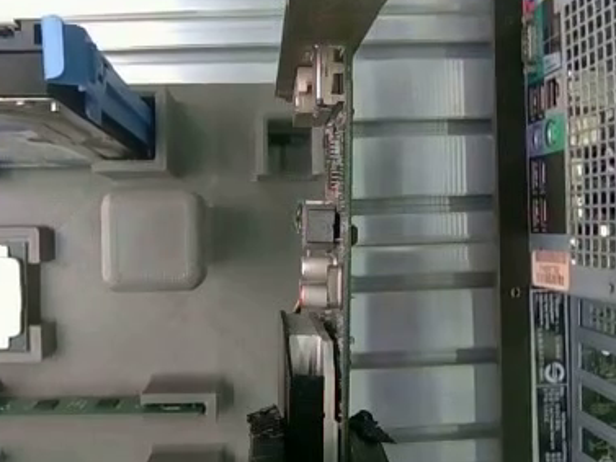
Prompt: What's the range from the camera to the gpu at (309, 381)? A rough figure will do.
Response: 14 cm

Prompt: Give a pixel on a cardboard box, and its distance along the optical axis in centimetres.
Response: No cardboard box in this image

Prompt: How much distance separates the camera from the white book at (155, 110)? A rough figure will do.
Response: Not in the image

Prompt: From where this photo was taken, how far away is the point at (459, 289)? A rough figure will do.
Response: 34 cm

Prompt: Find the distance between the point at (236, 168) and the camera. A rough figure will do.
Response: 32 cm

